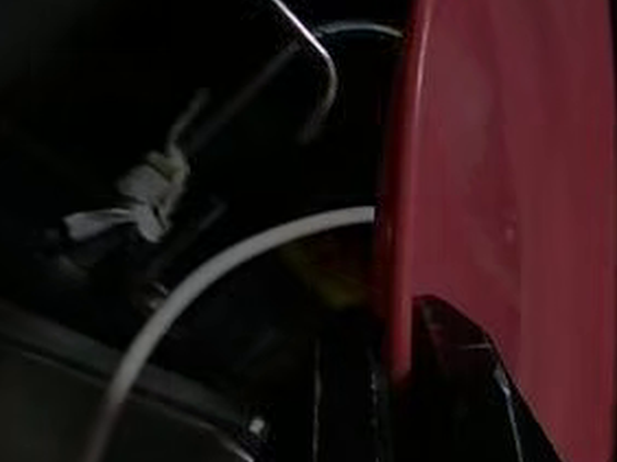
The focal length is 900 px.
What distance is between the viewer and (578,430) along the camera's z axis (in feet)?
0.782

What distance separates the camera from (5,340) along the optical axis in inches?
22.04

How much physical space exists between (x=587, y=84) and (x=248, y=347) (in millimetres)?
588

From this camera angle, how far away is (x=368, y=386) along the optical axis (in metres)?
0.085

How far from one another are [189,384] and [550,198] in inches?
21.71

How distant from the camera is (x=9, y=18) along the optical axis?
1.243ft

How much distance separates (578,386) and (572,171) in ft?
0.188

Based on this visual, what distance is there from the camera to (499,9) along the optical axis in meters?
0.189

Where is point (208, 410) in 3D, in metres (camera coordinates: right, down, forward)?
(-0.083, 0.149, 0.751)

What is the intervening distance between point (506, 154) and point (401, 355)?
0.115 m

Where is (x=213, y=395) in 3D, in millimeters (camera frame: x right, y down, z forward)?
(-80, 137, 760)

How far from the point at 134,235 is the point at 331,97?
22.4 cm

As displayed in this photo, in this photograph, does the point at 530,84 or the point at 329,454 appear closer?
the point at 329,454

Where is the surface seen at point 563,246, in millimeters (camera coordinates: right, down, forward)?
(65, 4, 230)

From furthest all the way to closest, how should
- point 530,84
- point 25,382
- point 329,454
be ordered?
point 25,382 → point 530,84 → point 329,454

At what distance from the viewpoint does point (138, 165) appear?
0.635 m

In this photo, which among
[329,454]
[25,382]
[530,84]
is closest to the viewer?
[329,454]

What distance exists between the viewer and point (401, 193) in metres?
0.099

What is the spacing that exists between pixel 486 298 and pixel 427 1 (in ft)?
0.315

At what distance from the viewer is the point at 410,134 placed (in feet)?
0.329

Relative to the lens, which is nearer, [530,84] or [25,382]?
[530,84]

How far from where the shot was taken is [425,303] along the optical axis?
0.096 meters
